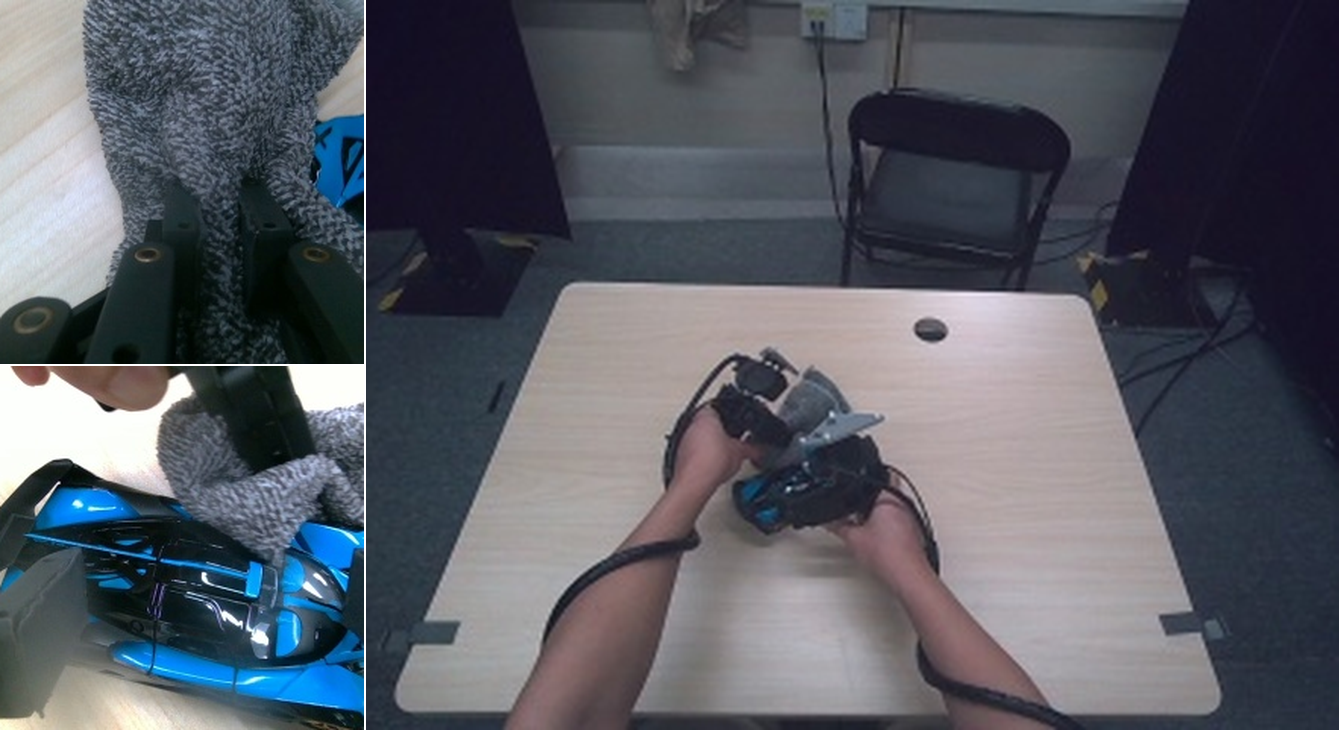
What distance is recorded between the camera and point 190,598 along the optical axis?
0.314 ft

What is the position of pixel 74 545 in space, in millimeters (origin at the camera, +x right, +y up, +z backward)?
(-36, 1, -110)

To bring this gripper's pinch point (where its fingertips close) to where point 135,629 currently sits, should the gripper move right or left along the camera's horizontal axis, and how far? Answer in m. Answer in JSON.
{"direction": "left", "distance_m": 0.024}

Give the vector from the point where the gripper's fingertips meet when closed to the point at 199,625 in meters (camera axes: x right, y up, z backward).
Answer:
(-0.005, -0.014, 0.018)

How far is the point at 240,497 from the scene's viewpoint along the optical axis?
0.320ft

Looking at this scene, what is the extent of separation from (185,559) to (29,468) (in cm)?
11.3

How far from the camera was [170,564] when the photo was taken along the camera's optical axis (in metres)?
0.099

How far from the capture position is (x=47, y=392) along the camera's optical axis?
19.8 centimetres

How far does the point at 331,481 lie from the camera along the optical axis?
0.344 feet

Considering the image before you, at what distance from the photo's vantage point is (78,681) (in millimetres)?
116

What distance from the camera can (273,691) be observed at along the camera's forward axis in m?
0.090

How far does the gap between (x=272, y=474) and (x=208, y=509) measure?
0.071 feet

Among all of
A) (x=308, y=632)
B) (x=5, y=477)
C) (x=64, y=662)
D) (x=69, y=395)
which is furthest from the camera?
(x=69, y=395)

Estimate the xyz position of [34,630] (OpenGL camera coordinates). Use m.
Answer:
(-0.028, -0.016, -0.063)

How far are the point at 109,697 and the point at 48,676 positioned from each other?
50 millimetres

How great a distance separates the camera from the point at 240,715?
0.108 metres

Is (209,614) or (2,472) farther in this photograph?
(2,472)

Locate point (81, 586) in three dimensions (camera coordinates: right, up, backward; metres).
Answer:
(-0.026, -0.010, -0.084)

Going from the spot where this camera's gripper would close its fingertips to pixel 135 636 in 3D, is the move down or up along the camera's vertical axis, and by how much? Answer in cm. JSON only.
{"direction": "down", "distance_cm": 1.8}

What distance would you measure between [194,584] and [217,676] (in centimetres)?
2.6

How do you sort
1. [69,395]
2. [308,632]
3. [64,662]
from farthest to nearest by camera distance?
[69,395] > [308,632] > [64,662]

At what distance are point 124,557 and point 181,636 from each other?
0.030 m

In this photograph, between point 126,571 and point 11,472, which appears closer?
point 126,571

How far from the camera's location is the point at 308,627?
0.317 feet

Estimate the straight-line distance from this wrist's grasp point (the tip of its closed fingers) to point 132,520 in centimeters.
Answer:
3.2

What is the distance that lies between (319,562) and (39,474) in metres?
0.103

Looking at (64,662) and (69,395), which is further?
(69,395)
